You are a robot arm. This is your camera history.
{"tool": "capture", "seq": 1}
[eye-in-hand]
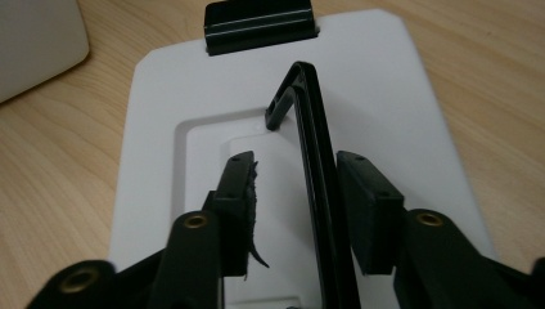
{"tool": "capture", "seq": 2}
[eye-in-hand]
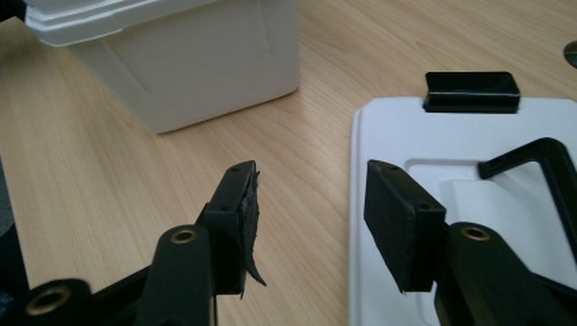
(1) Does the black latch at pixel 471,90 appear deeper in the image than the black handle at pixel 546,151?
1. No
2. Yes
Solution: 2.
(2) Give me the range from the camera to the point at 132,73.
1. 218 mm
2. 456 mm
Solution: 1.
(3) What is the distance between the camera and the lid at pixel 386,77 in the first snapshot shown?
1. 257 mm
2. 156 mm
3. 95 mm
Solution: 2.
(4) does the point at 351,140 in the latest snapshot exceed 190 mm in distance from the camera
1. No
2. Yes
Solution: 2.
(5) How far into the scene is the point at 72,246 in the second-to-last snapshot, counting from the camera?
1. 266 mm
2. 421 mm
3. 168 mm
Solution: 3.
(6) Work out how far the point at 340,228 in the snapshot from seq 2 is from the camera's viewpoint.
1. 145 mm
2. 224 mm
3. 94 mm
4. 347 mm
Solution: 2.
